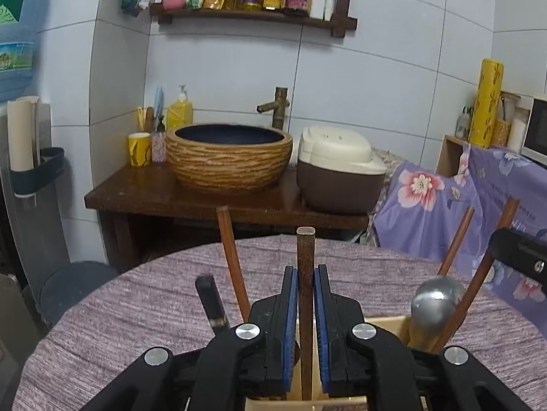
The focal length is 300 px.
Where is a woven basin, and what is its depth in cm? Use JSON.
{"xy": [230, 157], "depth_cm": 70.0}
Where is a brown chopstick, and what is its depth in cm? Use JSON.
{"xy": [305, 261], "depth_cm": 11.9}
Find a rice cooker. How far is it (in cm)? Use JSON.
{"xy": [339, 174], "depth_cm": 68.6}
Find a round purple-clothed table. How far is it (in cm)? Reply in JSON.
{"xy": [121, 319], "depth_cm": 32.6}
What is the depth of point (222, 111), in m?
1.061
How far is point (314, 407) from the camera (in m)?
0.141
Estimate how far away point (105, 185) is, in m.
0.724
